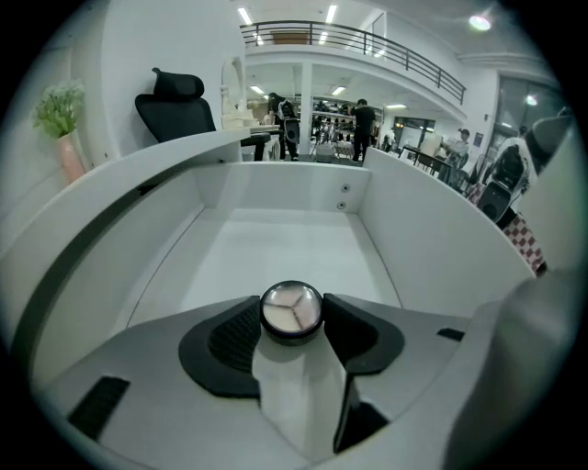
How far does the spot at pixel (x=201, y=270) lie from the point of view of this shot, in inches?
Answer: Roughly 5.4 inches.
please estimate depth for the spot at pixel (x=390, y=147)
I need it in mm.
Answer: I'd estimate 3203 millimeters.
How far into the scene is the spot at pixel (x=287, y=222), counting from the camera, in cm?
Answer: I'd say 20.8 centimeters.
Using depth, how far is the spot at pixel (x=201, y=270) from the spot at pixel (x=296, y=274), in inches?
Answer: Straight line: 4.2 inches.
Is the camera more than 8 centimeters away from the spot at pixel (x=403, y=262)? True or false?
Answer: True
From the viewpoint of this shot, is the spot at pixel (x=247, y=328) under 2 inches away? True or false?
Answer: False
